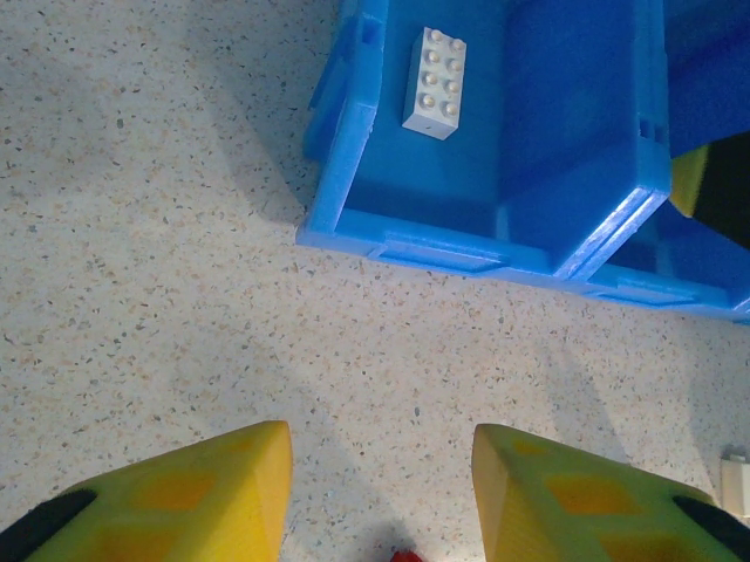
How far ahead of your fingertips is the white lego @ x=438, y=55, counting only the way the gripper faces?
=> around 260 mm
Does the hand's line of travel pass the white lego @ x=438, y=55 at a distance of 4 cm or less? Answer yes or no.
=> no
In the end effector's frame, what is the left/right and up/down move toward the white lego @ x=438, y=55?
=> right by 35 mm, up by 69 mm
